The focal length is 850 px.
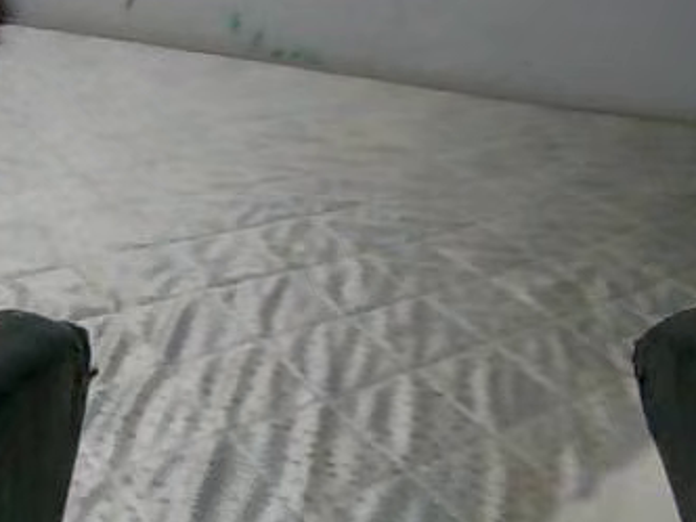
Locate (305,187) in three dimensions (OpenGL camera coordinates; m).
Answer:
(-0.053, 0.088, -1.046)

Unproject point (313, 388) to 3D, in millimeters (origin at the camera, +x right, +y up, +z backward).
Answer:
(-29, -107, -713)

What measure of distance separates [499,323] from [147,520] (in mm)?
409

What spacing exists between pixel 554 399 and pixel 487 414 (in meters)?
0.070

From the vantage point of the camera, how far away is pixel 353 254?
916mm

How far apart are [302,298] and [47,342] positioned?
740mm

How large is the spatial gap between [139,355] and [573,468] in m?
0.364

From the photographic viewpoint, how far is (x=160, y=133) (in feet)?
3.717

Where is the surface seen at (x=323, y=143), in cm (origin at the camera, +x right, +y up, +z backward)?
(-3.4, 15.8, -117.4)

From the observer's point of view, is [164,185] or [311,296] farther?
[164,185]

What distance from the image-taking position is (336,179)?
1076mm

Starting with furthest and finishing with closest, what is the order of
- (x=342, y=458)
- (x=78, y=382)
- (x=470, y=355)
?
(x=470, y=355) > (x=342, y=458) > (x=78, y=382)

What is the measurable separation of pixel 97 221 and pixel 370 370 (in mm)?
356

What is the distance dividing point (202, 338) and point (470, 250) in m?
0.346

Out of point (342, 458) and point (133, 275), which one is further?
point (133, 275)

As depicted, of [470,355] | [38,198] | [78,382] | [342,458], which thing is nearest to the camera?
[78,382]

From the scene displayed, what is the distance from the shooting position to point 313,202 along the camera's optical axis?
1.015 meters

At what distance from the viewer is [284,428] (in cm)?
66.6

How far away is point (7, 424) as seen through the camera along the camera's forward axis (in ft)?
0.248

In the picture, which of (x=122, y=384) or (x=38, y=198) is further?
(x=38, y=198)

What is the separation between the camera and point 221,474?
2.013ft

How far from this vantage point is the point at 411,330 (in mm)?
809

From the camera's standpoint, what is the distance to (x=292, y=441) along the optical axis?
0.655m
